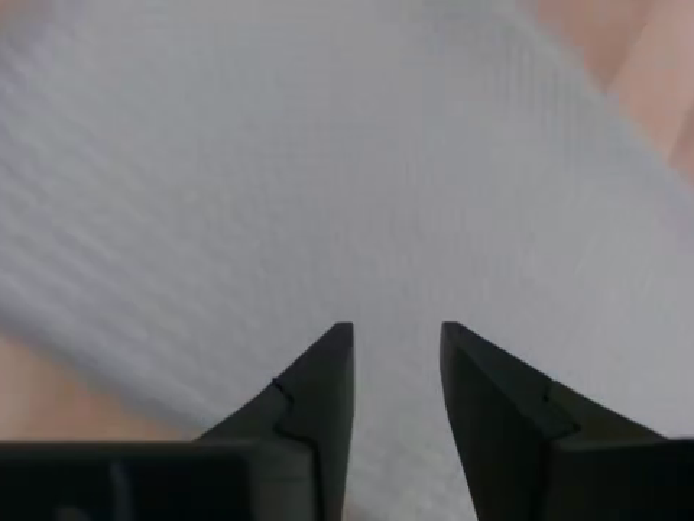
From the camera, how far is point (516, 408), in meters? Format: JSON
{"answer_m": 0.066}
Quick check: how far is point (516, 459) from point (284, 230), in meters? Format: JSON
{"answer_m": 0.102}
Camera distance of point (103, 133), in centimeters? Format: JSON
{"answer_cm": 13.5}
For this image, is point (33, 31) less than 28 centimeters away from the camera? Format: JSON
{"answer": true}
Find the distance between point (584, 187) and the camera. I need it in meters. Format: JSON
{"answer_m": 0.194}
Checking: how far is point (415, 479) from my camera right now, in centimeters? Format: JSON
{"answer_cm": 16.1}
